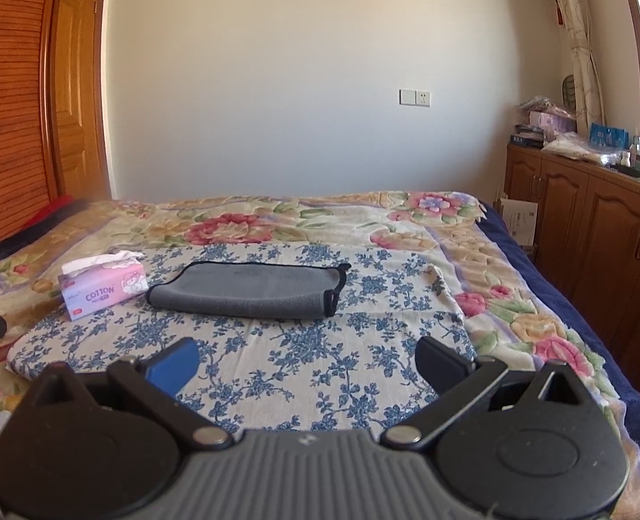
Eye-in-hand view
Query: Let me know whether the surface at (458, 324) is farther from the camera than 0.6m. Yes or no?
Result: No
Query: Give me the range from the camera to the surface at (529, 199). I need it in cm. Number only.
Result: 143.8
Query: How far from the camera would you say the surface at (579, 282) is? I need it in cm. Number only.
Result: 103.2
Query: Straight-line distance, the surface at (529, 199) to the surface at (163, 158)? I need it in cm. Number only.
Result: 213.0
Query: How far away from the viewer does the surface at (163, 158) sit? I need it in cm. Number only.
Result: 182.4
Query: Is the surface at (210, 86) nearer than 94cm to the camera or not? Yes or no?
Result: No
